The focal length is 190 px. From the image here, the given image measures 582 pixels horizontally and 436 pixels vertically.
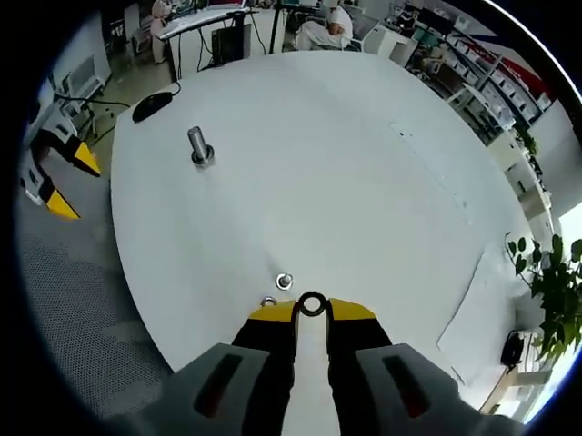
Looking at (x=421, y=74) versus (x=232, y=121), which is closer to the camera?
(x=232, y=121)

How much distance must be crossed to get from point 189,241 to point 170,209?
60 mm

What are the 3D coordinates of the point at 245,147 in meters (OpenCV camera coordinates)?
(-0.095, -0.110, 0.284)

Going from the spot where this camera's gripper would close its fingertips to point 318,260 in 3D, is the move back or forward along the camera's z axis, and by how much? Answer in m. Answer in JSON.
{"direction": "forward", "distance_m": 0.106}

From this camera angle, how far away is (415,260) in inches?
10.08

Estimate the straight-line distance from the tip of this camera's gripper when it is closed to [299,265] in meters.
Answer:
0.101

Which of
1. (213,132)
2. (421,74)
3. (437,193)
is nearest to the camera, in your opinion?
(213,132)

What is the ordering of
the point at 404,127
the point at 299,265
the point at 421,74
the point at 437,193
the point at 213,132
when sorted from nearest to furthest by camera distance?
the point at 299,265
the point at 213,132
the point at 437,193
the point at 404,127
the point at 421,74

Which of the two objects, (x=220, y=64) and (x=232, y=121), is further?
(x=220, y=64)

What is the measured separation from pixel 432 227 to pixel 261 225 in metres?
0.284

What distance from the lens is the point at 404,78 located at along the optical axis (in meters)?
0.578

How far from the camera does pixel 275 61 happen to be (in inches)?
17.19

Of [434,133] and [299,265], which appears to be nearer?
[299,265]

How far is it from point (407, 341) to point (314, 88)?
1.769 feet

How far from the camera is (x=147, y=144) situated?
0.258m

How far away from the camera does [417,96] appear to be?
516 mm

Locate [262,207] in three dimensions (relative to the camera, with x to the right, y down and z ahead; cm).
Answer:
(-5.6, -1.2, 24.8)

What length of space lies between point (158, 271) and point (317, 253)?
21.3 cm

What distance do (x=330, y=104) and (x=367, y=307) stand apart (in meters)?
0.395

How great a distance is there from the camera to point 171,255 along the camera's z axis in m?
0.201

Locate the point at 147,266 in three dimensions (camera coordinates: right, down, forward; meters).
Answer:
(-0.211, 0.068, 0.187)

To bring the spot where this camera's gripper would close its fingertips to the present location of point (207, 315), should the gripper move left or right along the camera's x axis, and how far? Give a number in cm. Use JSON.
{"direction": "left", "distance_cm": 12.6}

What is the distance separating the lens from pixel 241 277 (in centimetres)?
20.9

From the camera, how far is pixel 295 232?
0.242 meters

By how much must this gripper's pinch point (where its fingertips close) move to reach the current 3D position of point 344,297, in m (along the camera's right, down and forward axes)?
(0.037, 0.045, 0.092)

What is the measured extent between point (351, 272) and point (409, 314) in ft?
0.380

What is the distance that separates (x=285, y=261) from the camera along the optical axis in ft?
0.743
